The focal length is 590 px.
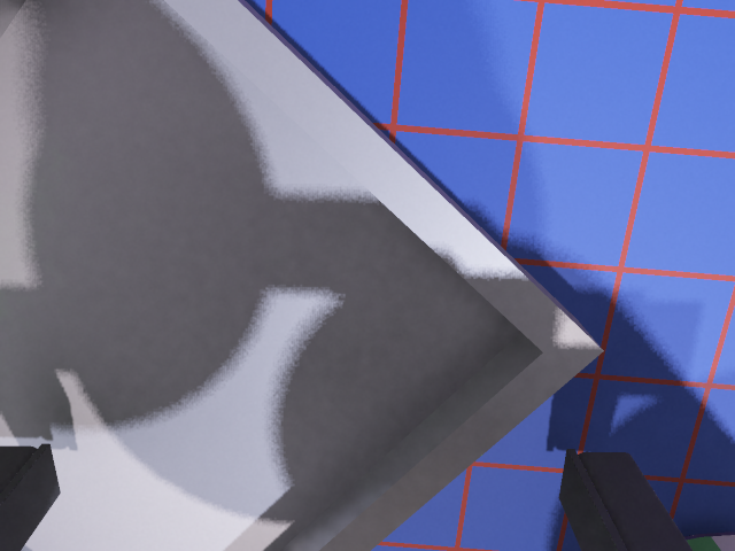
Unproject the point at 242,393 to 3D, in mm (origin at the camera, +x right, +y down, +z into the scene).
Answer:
(-25, 23, 116)

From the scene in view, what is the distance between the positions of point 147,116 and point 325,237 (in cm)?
3.7

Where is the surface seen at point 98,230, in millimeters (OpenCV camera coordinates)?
(-49, -8, 107)

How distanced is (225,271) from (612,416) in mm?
82

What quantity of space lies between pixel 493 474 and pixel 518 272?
2.02 inches

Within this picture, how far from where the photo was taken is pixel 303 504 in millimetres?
124

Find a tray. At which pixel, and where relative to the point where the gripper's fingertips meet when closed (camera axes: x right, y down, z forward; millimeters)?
[239,292], offset (-13, -34, -2)

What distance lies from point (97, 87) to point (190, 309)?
4.2cm

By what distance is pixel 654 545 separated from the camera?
8.8cm

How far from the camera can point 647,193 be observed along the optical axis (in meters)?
0.11

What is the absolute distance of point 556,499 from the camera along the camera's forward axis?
126 mm

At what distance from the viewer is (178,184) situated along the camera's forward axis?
10.4cm

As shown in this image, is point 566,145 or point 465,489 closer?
point 566,145

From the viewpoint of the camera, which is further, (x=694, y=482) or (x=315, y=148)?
(x=694, y=482)

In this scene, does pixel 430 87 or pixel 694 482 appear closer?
pixel 430 87

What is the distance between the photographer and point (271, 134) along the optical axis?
0.332 feet

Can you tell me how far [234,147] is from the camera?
102 mm

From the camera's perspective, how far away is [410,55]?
0.327 feet
